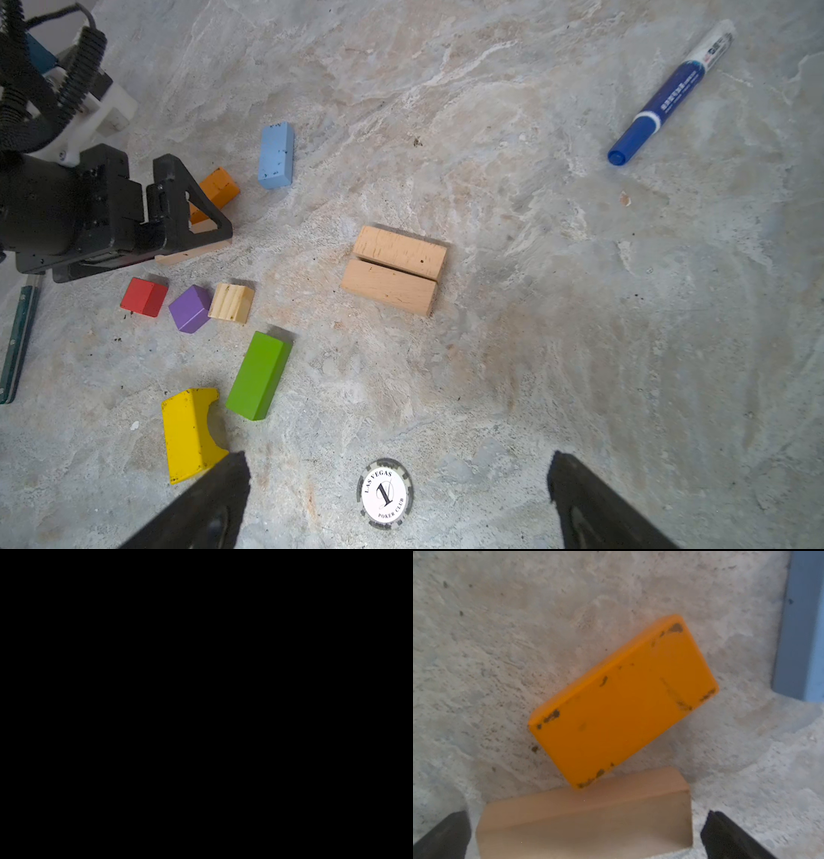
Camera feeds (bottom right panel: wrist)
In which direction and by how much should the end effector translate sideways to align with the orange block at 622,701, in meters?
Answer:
Right by 0.012 m
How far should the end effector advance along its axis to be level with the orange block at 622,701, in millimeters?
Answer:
7 mm
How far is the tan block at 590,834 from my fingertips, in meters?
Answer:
0.007 m
